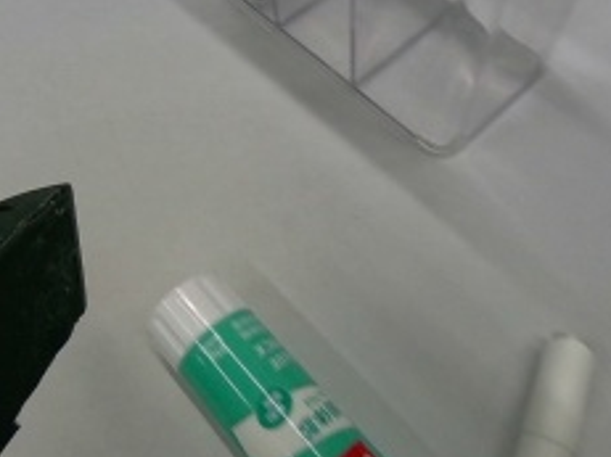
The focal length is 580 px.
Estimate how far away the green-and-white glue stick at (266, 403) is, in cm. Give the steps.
Physical size ≈ 2.3 cm
Opposite edges: (231, 436), (303, 370)
Apparent size = √((303 - 231)² + (436 - 370)²) = 98 px
Distance from the camera = focal length × physical size / apparent size = 580 × 2.3 / 98 = 13.6 cm
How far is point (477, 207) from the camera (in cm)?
18.2
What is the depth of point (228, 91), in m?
0.213
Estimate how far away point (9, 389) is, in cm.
7.1
